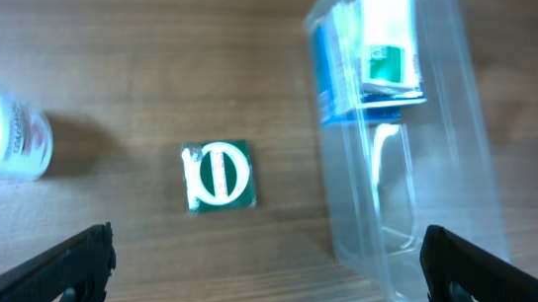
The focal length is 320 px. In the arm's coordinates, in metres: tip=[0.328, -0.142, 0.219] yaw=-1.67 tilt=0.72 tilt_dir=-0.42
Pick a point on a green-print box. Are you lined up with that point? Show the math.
Green-print box: pixel (217, 162)
Spot straight below the gripper: (206, 213)
Offset right in the picture ~ 0.007 m
Offset up in the picture ~ 0.047 m
Picture right, in the arm's axes = (cos(yaw), sin(yaw)) = (cos(-1.67), sin(-1.67)) = (-0.099, -0.995)
Picture up, in the arm's axes = (-sin(yaw), cos(yaw)) = (0.995, -0.099)
Move = offset right * picture right + offset up * picture up = 0.007 * (-0.099, -0.995) + 0.047 * (0.995, -0.099) = (0.046, -0.012) m
Target = tip + move = (0.328, -0.142) + (0.046, -0.012) = (0.374, -0.154) m
Length of the move = sqrt(0.046**2 + (-0.012)**2) = 0.048 m
Lined up (within 0.02 m)? 0.048 >= 0.02, so no
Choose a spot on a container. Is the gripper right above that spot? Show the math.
Container: pixel (410, 180)
Spot straight below the gripper: (206, 213)
Offset right in the picture ~ 0.239 m
Offset up in the picture ~ 0.037 m
Picture right, in the arm's axes = (cos(yaw), sin(yaw)) = (cos(-1.67), sin(-1.67)) = (-0.099, -0.995)
Picture up, in the arm's axes = (-sin(yaw), cos(yaw)) = (0.995, -0.099)
Move = offset right * picture right + offset up * picture up = 0.239 * (-0.099, -0.995) + 0.037 * (0.995, -0.099) = (0.013, -0.241) m
Target = tip + move = (0.328, -0.142) + (0.013, -0.241) = (0.341, -0.383) m
Length of the move = sqrt(0.013**2 + (-0.241)**2) = 0.241 m
Lined up (within 0.02 m)? 0.241 >= 0.02, so no
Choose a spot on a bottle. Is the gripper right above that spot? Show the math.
Bottle: pixel (2, 130)
Spot straight below the gripper: (206, 213)
Offset right in the picture ~ -0.136 m
Offset up in the picture ~ 0.054 m
Picture right, in the arm's axes = (cos(yaw), sin(yaw)) = (cos(-1.67), sin(-1.67)) = (-0.099, -0.995)
Picture up, in the arm's axes = (-sin(yaw), cos(yaw)) = (0.995, -0.099)
Move = offset right * picture right + offset up * picture up = -0.136 * (-0.099, -0.995) + 0.054 * (0.995, -0.099) = (0.067, 0.130) m
Target = tip + move = (0.328, -0.142) + (0.067, 0.130) = (0.395, -0.012) m
Length of the move = sqrt(0.067**2 + 0.130**2) = 0.146 m
Lined up (within 0.02 m)? 0.146 >= 0.02, so no
